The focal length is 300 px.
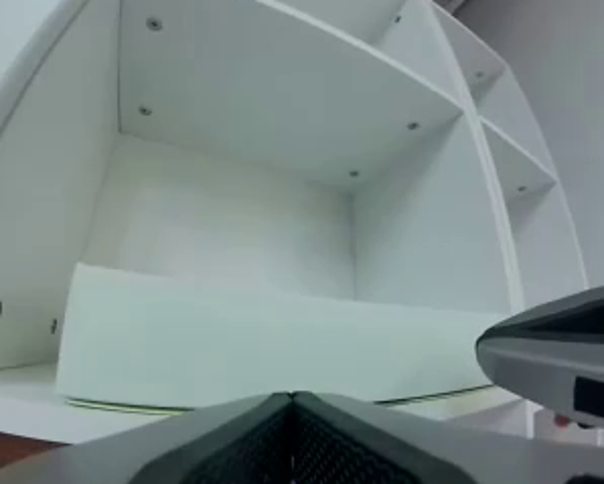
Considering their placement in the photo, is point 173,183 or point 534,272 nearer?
point 173,183

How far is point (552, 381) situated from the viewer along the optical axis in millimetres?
105

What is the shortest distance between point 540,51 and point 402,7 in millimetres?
728

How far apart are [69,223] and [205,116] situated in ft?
0.667

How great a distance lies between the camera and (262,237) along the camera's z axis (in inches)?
16.82

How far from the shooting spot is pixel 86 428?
0.318 feet

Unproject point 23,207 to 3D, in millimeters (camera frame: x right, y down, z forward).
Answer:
(-170, -22, 146)

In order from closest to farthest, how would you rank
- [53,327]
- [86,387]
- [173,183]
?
1. [86,387]
2. [53,327]
3. [173,183]

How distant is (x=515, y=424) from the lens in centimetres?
23.2

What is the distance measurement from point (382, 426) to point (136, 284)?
0.112 meters

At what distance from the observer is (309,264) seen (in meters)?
0.450

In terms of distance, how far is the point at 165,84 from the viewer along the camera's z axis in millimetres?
303

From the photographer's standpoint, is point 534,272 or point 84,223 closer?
point 84,223

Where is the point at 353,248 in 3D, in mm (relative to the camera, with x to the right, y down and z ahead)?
(85, 10, 498)

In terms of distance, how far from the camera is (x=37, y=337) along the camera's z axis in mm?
188

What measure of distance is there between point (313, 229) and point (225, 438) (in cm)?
41.2

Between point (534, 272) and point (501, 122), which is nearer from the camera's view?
point (534, 272)

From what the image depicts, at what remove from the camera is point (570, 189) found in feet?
2.290

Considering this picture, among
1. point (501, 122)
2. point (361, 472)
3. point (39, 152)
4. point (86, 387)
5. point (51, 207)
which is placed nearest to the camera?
point (361, 472)

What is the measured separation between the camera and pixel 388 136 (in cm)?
39.1

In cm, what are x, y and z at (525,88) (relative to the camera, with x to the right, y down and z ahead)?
(75.5, -52.0, 84.4)

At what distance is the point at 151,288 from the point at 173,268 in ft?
0.819

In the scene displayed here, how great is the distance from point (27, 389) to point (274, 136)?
0.371 m
